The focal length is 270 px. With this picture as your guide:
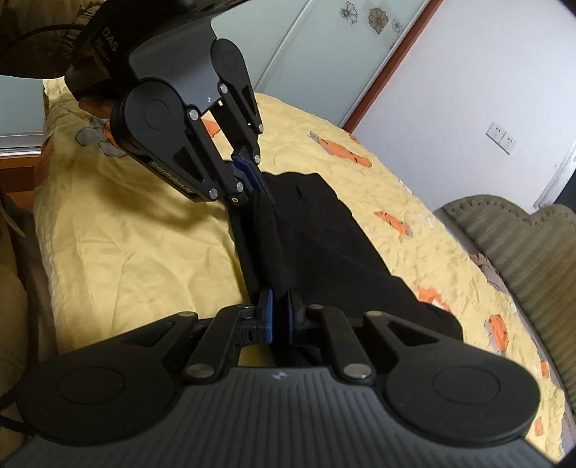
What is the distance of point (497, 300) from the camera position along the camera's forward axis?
1.770 ft

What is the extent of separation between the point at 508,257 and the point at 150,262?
4.818ft

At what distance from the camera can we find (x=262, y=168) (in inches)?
12.45

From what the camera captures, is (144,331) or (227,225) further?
(227,225)

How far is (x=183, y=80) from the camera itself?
12.1 centimetres

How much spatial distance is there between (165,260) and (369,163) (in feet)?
2.112

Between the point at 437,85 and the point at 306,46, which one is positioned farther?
the point at 437,85

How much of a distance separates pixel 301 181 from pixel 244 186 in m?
0.140

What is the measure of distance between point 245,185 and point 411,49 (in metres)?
1.724

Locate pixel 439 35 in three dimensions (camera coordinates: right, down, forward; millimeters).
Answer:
(964, -1201, 1088)

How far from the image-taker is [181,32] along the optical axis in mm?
111

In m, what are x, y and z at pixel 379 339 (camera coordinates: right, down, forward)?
(0.029, 0.032, 0.071)

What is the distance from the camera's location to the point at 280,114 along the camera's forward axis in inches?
22.25

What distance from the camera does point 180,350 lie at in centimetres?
6.7

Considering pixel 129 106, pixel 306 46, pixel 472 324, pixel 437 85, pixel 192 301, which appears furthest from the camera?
pixel 437 85

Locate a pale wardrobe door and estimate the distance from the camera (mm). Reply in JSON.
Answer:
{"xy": [323, 61], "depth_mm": 1151}

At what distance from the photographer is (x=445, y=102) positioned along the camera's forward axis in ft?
3.852

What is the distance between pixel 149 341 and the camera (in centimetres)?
6.7
